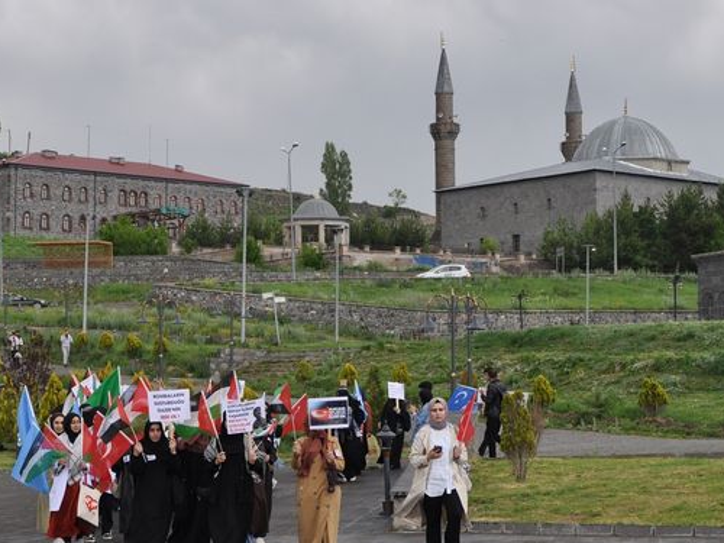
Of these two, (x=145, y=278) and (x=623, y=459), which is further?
(x=145, y=278)

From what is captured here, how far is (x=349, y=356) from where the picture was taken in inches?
1591

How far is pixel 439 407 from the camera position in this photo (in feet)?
38.4

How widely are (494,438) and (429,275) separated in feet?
134

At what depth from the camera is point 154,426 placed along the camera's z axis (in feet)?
41.6

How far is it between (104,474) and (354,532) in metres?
2.58

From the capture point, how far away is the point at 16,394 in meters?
29.2

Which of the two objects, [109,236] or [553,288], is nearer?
[553,288]

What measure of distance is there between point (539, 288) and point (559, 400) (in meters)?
33.8

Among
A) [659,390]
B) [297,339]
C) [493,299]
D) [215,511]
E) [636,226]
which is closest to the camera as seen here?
[215,511]

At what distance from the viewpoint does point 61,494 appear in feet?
44.0

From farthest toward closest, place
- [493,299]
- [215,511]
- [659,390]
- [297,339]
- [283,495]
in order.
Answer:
[493,299] → [297,339] → [659,390] → [283,495] → [215,511]

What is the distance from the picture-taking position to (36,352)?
3241 cm

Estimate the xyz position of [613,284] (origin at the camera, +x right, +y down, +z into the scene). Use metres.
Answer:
(10.97, 0.57, 62.36)

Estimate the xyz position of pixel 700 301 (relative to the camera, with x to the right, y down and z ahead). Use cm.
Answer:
(996, 90, 4208)

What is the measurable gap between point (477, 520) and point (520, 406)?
2608mm

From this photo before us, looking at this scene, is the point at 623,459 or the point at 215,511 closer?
the point at 215,511

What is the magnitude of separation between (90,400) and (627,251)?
55.2 m

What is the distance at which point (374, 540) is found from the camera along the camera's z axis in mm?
13598

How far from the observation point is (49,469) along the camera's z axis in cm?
1355

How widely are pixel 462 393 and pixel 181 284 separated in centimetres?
4336

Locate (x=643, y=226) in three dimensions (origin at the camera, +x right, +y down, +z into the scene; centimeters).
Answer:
(1409, -225, 7144)

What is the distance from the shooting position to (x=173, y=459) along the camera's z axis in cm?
1274
